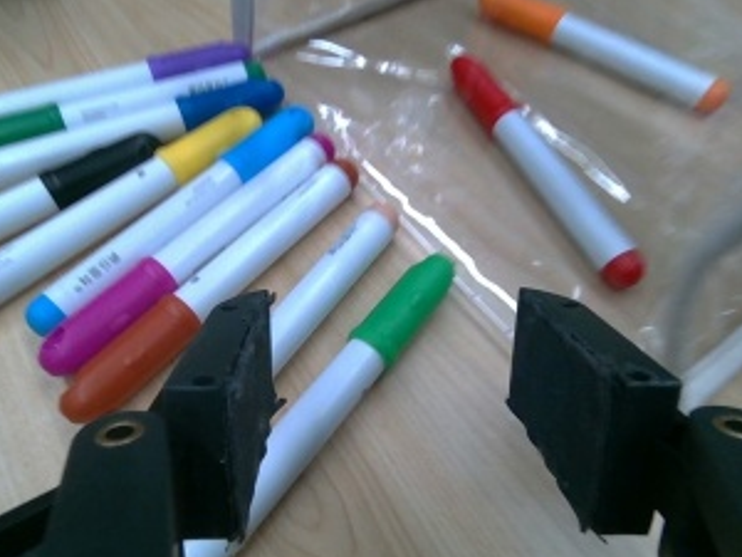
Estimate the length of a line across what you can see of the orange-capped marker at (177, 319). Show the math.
Physical size: about 13.4 cm
Edge pixels: (68, 414), (355, 168)
Apparent size = sqrt((355 - 68)^2 + (414 - 168)^2) = 378 px
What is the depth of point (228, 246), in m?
0.19
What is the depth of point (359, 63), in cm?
27.0
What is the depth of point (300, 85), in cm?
25.9
